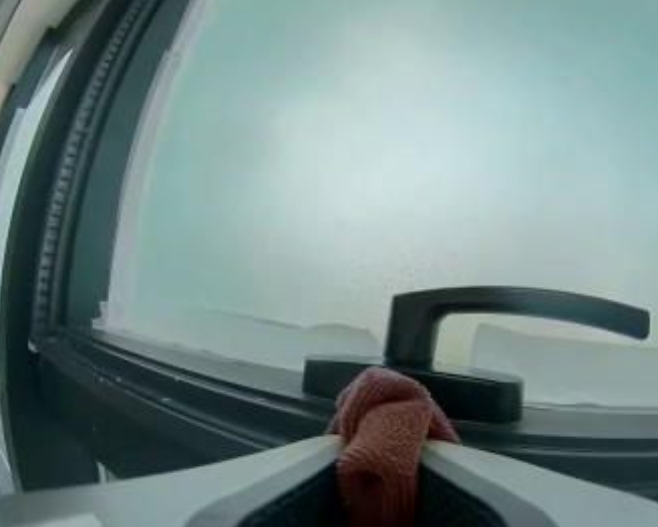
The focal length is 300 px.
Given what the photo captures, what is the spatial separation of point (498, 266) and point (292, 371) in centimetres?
16.2

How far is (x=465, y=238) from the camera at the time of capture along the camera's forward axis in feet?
0.595

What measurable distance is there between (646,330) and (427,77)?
0.226 metres

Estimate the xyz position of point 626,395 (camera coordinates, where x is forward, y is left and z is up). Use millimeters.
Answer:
(118, -177, -78)

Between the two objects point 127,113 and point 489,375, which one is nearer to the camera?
point 489,375

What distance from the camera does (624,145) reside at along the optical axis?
14.1 centimetres

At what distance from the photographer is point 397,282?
0.196m

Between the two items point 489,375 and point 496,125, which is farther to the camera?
point 496,125

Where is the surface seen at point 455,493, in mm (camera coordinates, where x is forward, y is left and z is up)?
(63, -32, -62)

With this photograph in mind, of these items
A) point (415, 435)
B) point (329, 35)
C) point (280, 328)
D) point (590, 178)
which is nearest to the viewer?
point (415, 435)

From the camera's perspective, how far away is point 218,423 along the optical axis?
0.489 feet

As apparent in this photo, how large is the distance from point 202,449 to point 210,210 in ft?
0.702

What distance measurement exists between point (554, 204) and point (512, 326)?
0.085 metres

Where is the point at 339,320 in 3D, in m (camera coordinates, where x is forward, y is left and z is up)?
(0.210, -0.007, -0.040)

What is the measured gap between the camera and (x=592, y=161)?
0.151 metres

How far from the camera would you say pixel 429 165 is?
20.0cm

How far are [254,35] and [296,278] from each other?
0.300m

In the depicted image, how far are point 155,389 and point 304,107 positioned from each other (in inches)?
9.87

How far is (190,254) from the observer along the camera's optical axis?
0.291 meters

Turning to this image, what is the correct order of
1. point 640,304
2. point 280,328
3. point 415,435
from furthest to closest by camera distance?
point 280,328, point 640,304, point 415,435

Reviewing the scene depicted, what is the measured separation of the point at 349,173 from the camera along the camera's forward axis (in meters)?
0.226

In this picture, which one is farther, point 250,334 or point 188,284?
point 188,284

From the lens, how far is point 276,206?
0.251 meters
